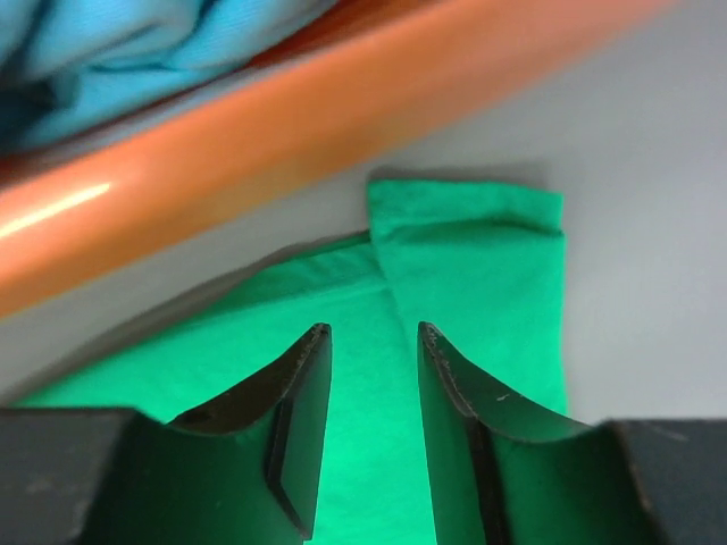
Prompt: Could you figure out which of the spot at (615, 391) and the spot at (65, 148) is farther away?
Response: the spot at (615, 391)

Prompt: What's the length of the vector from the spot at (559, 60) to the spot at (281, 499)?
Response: 0.209 metres

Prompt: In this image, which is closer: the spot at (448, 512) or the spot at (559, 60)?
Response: the spot at (448, 512)

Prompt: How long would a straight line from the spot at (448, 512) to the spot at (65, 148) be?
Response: 0.177 metres

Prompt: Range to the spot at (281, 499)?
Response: 0.077 metres

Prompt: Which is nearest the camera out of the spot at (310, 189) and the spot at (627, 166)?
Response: the spot at (310, 189)

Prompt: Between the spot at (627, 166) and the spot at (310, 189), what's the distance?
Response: 0.165 metres

